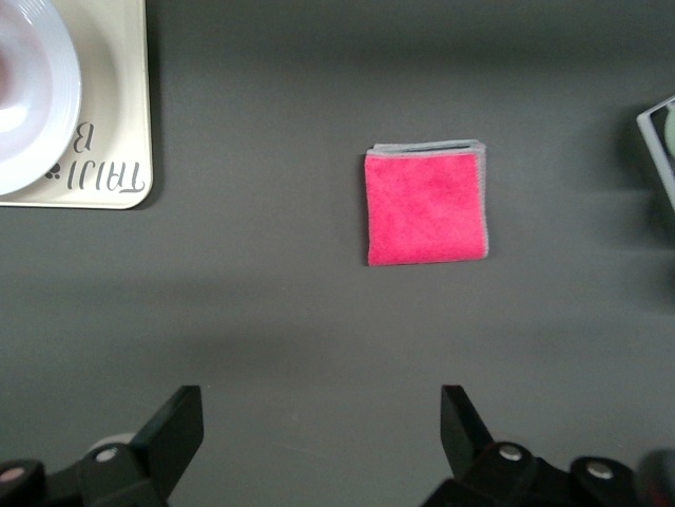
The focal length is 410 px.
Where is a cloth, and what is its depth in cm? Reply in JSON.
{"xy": [427, 206], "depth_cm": 40.9}
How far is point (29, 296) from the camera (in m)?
0.438
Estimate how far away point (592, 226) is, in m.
0.431
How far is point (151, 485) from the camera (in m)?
0.087
